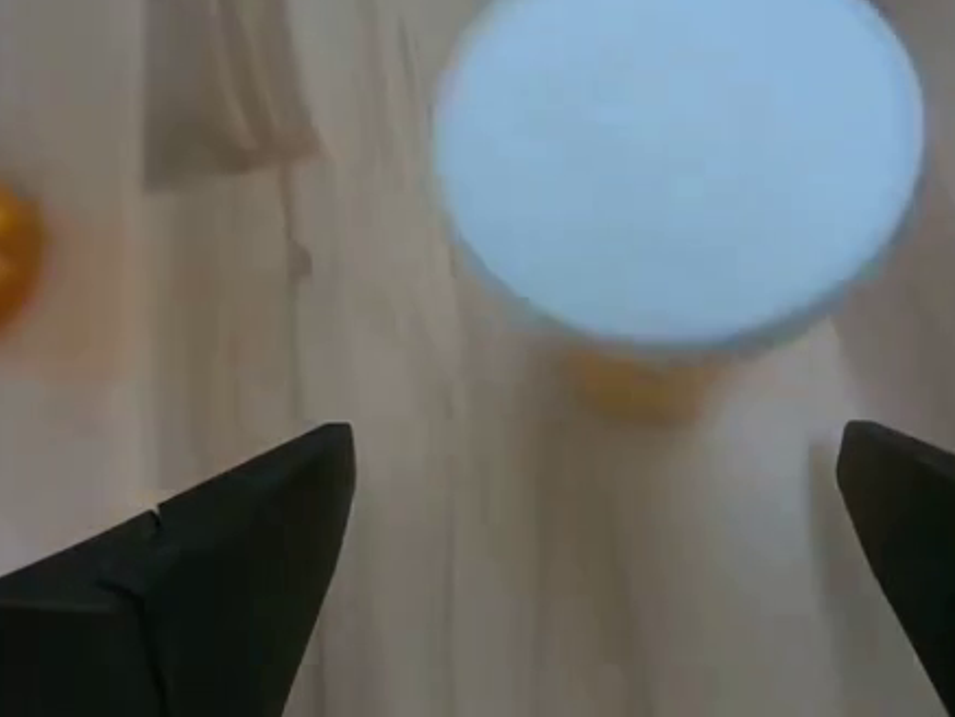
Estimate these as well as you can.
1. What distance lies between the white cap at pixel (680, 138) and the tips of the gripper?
About 5.4 centimeters from the white cap at pixel (680, 138).
